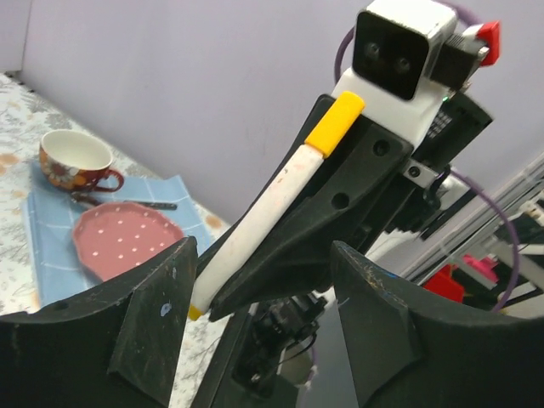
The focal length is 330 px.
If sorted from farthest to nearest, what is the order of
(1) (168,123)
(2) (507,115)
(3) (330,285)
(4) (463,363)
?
(1) (168,123), (2) (507,115), (3) (330,285), (4) (463,363)

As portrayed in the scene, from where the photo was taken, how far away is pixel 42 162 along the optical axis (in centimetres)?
54.1

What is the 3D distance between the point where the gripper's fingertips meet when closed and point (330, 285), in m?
0.072

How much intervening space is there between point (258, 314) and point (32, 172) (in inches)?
18.63

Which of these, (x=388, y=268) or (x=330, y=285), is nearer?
(x=330, y=285)

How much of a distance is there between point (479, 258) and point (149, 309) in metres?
0.789

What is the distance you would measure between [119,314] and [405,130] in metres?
0.165

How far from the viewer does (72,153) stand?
597 mm

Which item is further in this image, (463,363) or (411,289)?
(411,289)

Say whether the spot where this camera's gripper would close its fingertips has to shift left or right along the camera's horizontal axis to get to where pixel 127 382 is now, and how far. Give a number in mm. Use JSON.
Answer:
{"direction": "left", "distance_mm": 32}

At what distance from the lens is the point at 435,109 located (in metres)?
0.177

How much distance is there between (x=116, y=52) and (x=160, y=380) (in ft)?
2.564

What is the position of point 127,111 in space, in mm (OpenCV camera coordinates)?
(-320, -221, 768)

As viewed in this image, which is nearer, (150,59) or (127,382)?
(127,382)

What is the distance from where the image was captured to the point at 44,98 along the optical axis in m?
0.801

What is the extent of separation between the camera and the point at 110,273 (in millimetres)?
506

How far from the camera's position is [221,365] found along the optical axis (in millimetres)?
507

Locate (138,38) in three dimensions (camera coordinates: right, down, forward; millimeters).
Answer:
(-266, -353, 692)

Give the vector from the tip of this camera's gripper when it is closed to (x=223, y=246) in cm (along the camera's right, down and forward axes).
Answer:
(-1.7, 0.0, 0.2)

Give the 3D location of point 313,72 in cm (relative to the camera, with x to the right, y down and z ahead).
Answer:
(9.2, -25.8, 63.9)

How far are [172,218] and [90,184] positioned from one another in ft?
0.563

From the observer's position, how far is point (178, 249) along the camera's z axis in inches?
5.01

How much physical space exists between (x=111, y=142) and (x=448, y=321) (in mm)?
873

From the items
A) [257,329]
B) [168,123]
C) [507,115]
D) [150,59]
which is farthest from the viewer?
[168,123]

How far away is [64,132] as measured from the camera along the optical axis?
22.87 inches

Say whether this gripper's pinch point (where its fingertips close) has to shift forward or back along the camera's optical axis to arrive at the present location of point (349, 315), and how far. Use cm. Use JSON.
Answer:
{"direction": "back", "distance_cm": 3.3}

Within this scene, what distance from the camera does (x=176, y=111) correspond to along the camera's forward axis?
0.740m
